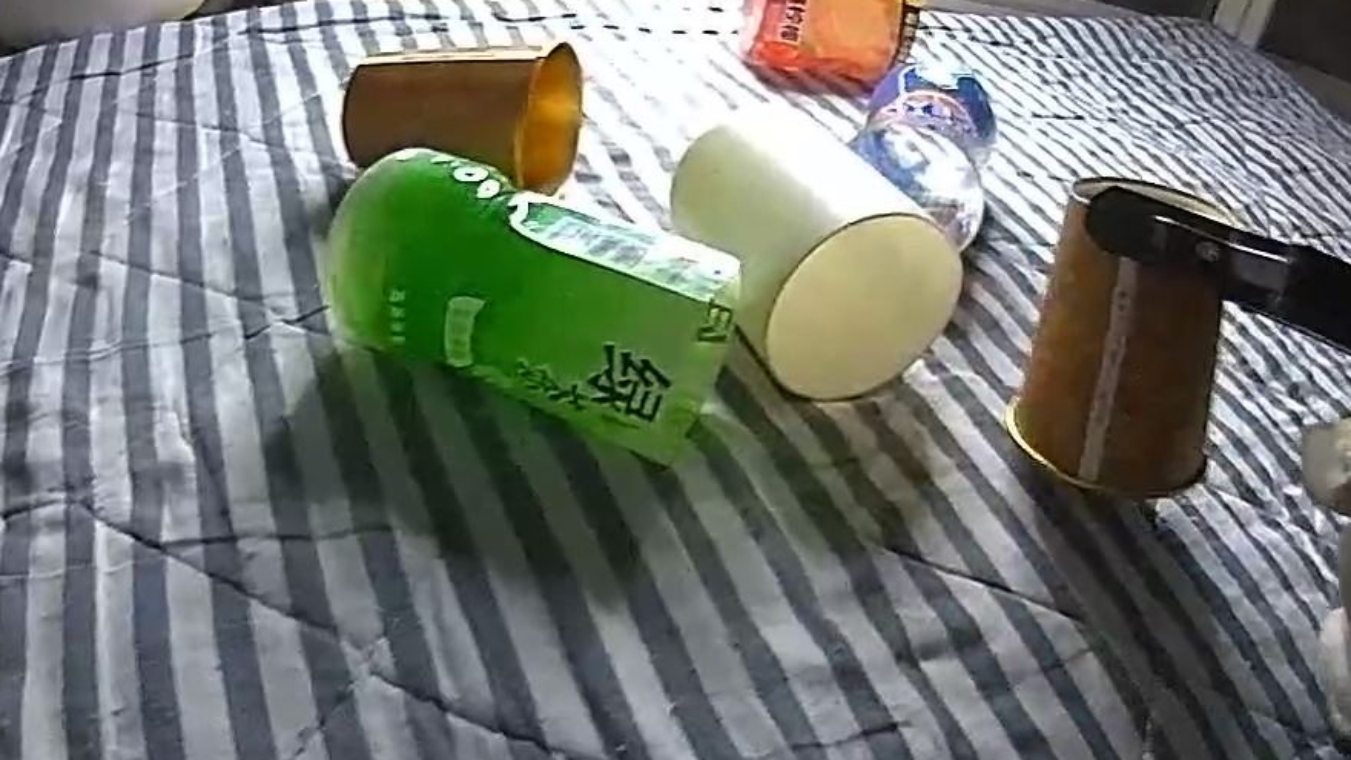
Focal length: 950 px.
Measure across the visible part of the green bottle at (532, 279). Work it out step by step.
True size ~ 5.8 cm
Edge pixels: (490, 384), (563, 203)
Apparent size = sqrt((563 - 490)**2 + (384 - 203)**2) = 195 px
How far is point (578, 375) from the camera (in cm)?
26.2
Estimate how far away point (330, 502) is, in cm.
25.8
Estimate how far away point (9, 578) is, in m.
0.221
